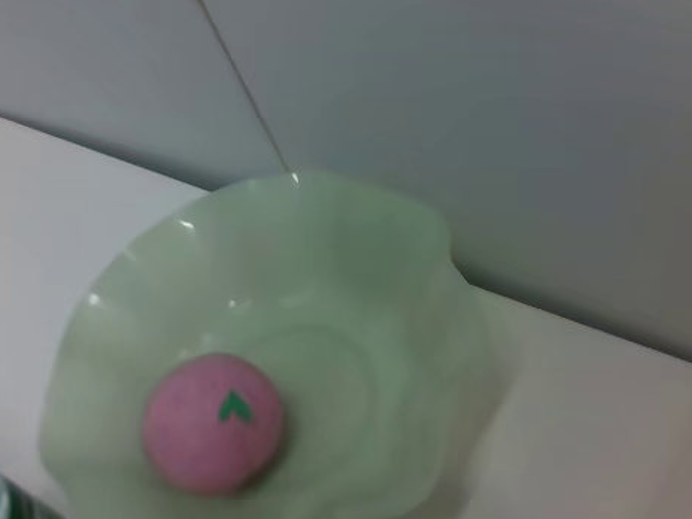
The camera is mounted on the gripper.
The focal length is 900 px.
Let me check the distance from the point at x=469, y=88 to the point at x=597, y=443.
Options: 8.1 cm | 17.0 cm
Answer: 17.0 cm
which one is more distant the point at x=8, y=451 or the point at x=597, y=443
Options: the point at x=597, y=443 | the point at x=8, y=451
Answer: the point at x=8, y=451
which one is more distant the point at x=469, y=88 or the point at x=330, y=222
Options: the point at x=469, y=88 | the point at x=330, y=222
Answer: the point at x=330, y=222
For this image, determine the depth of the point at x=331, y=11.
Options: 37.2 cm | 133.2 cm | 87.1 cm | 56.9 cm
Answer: 37.2 cm
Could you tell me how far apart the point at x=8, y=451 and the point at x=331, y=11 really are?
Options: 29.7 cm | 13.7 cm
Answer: 29.7 cm
